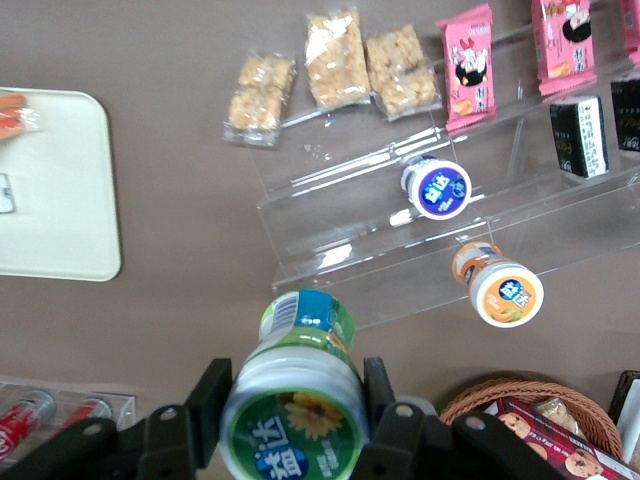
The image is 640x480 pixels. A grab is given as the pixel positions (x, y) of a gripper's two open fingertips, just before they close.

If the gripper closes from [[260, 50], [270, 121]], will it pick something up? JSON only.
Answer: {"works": false, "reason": "finger_hits_object"}

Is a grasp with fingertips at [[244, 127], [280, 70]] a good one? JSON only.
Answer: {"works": false, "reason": "too_narrow"}

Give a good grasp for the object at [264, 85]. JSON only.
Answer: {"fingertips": [[229, 90], [294, 108]]}

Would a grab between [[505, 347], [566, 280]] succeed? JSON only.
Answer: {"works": false, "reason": "misses"}

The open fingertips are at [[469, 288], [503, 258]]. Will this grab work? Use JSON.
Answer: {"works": false, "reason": "too_narrow"}

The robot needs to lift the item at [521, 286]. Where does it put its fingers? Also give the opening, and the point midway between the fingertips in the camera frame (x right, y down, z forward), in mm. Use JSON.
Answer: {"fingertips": [[464, 312], [530, 255]], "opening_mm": 76, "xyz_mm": [154, 40, 343]}

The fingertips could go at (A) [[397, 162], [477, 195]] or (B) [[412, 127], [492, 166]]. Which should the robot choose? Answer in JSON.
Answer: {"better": "A", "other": "slips"}

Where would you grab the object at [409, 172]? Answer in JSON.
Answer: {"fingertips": [[413, 218], [455, 152]]}

